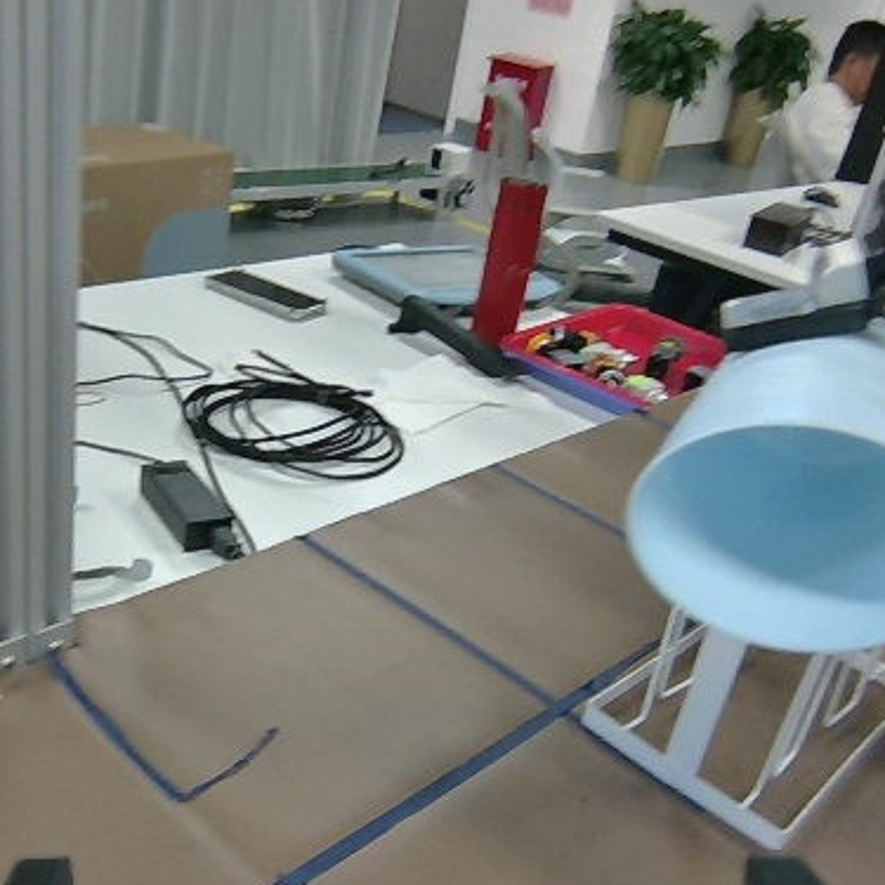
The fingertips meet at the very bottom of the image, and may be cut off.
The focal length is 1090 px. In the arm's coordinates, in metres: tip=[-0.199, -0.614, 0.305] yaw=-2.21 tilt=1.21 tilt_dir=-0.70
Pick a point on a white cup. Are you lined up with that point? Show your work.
White cup: at (824, 529)
Where the gripper would land, going straight down: below the picture
Offset right in the picture: about 0.167 m
Offset up in the picture: about 0.219 m
Picture right, in the arm's axes = (cos(yaw), sin(yaw)) = (cos(-2.21), sin(-2.21)) = (-0.597, -0.803)
Picture up, in the arm's axes = (-sin(yaw), cos(yaw)) = (0.803, -0.597)
Move = offset right * picture right + offset up * picture up = 0.167 * (-0.597, -0.803) + 0.219 * (0.803, -0.597) = (0.076, -0.265) m
Goal = tip + move = (-0.199, -0.614) + (0.076, -0.265) = (-0.123, -0.879) m
Distance to move = sqrt(0.076^2 + (-0.265)^2) = 0.276 m
Lined up (within 0.02 m)? 0.276 >= 0.02, so no
